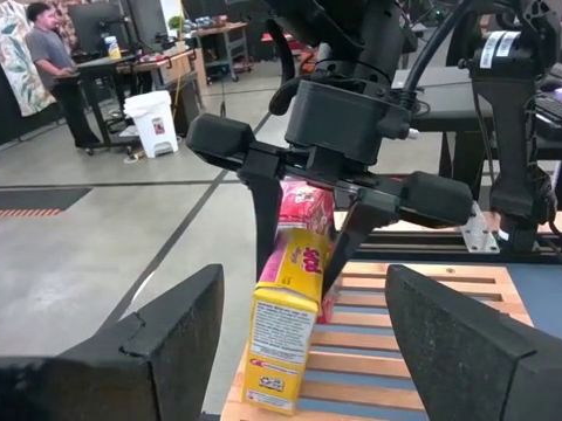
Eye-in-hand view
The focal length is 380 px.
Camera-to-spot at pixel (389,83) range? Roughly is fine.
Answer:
0.26 m.
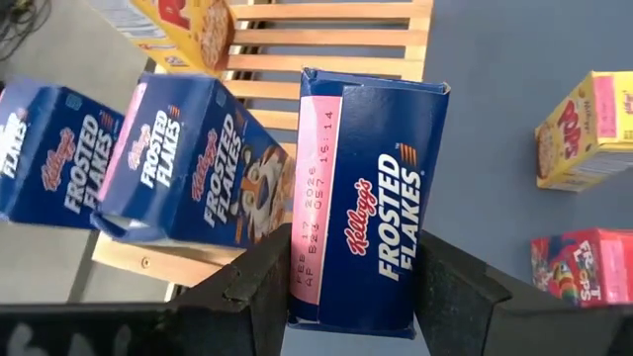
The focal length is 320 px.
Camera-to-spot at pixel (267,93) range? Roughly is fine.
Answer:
0.27 m.
